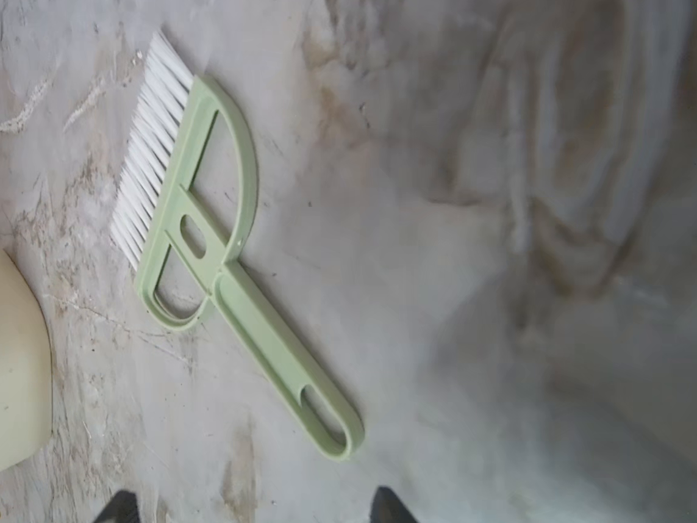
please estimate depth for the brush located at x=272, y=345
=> Close to 15.1 cm.
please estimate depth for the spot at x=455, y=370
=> Close to 11.7 cm.
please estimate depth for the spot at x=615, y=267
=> Close to 9.6 cm.
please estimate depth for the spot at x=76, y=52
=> Close to 21.1 cm.
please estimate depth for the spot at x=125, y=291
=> Close to 22.1 cm.
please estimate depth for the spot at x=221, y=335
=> Close to 17.3 cm.
